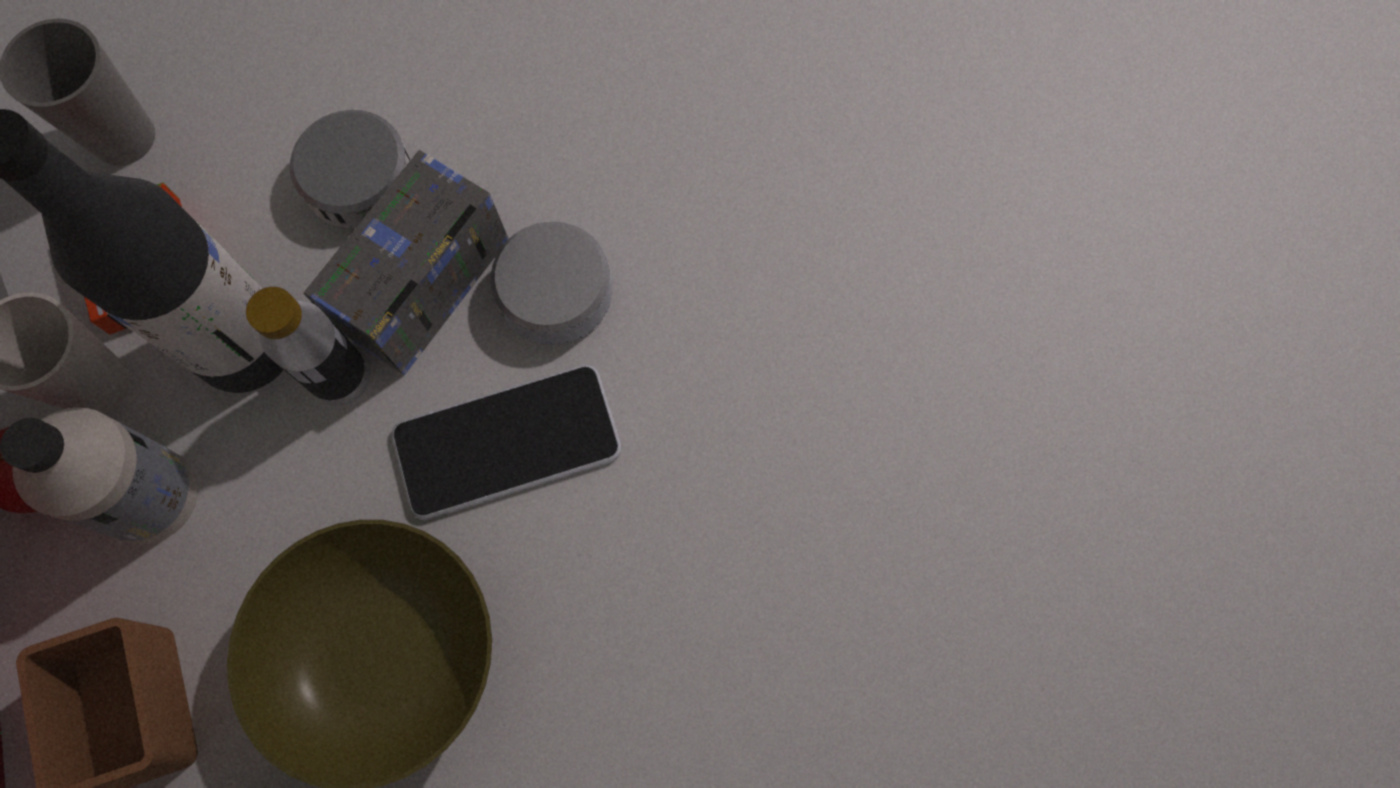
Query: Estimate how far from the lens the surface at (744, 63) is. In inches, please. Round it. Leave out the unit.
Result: 36
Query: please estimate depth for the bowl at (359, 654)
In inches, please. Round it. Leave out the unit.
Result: 30
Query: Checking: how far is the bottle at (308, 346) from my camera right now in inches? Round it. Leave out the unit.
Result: 29
